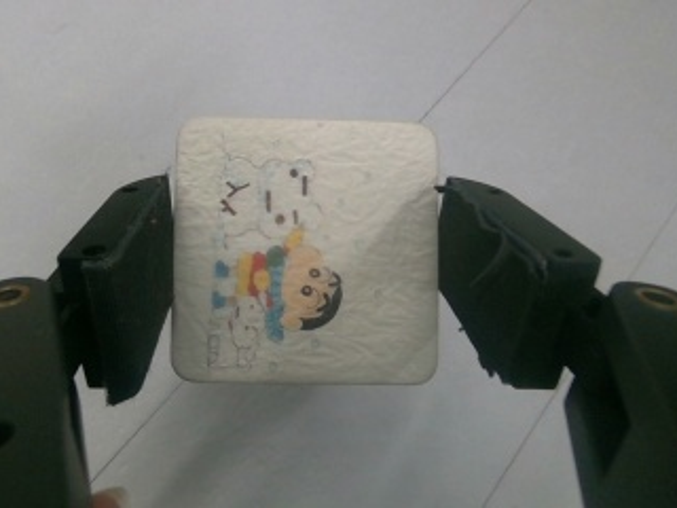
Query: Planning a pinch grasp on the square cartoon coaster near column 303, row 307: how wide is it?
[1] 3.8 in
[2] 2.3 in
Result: [2] 2.3 in
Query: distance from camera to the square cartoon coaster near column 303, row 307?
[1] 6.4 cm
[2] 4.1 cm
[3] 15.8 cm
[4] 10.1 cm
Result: [4] 10.1 cm
